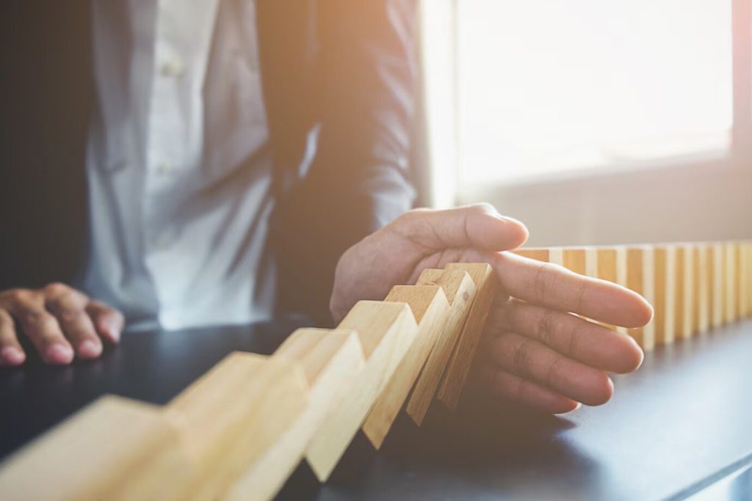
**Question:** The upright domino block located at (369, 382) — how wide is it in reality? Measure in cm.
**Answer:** 2.8 cm.

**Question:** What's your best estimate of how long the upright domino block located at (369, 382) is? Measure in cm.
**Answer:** 7.3 cm.

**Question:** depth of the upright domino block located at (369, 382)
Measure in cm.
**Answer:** 25.8 cm.

